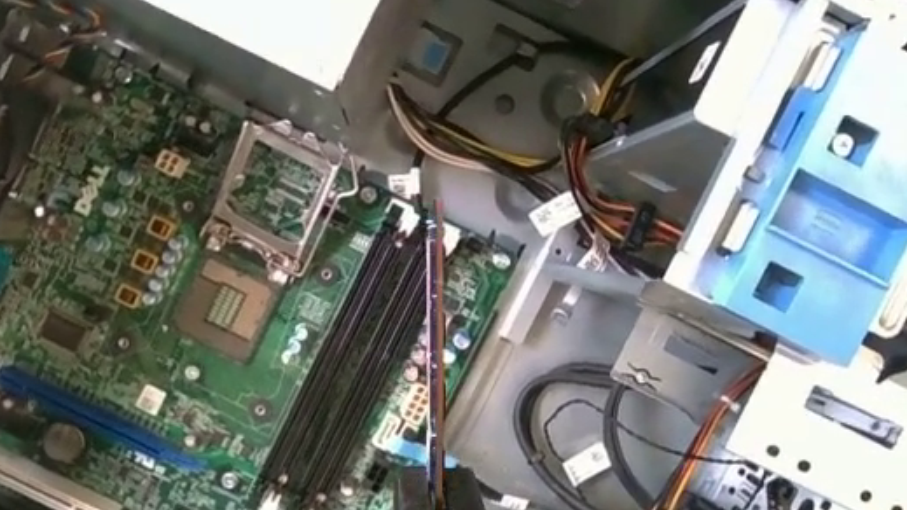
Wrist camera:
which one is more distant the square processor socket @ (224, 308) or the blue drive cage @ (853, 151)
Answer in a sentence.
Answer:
Of the two, the square processor socket @ (224, 308) and the blue drive cage @ (853, 151), the farther is the square processor socket.
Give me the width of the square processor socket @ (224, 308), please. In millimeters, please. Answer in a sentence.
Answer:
The physical width of the square processor socket @ (224, 308) comes out to 41 mm.
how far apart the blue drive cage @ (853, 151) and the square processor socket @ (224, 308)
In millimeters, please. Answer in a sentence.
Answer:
Measured point to point, the blue drive cage @ (853, 151) and the square processor socket @ (224, 308) are 261 mm apart.
